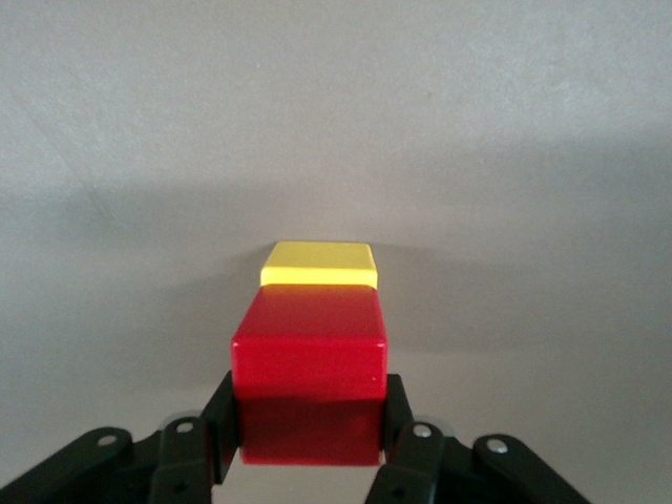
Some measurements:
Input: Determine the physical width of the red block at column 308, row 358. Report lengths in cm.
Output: 5.0 centimeters
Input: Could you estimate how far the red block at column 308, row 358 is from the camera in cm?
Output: 13.0 centimeters
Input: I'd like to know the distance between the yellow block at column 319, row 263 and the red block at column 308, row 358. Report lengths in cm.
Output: 6.5 centimeters
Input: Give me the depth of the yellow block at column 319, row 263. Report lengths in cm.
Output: 18.8 centimeters
